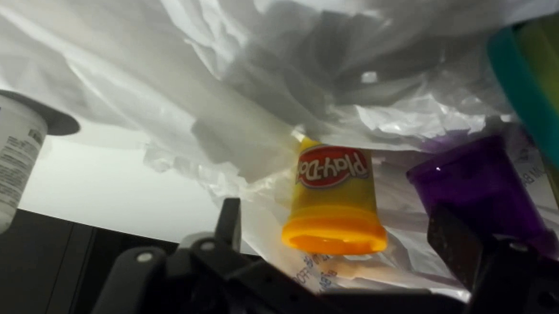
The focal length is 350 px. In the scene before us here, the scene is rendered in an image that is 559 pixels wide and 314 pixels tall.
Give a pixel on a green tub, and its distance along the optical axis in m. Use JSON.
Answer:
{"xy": [537, 100], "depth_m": 0.095}

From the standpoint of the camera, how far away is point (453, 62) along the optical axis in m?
0.122

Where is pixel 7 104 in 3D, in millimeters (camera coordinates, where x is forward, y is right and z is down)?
(174, -137, -26)

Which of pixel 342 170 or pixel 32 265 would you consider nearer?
pixel 342 170

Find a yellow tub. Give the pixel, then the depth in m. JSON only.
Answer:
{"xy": [335, 194], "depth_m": 0.148}

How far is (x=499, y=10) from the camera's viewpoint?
102mm

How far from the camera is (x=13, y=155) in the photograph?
0.172 metres

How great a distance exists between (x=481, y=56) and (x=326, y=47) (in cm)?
5.0

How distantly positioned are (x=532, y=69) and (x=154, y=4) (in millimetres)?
116

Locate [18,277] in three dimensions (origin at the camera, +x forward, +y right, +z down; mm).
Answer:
(1442, -1093, 507)

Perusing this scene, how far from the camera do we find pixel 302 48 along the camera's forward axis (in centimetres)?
12.6

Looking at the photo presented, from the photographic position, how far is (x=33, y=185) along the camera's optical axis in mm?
315

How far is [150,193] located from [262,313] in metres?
0.254

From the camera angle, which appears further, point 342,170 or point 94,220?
point 94,220

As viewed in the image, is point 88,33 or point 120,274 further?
point 88,33

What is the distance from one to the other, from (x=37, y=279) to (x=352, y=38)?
1.843 metres

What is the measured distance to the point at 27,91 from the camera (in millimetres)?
167

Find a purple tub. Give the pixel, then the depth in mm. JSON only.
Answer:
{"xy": [480, 184], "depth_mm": 142}

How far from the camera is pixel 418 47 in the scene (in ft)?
0.396

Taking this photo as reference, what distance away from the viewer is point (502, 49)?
0.103 meters
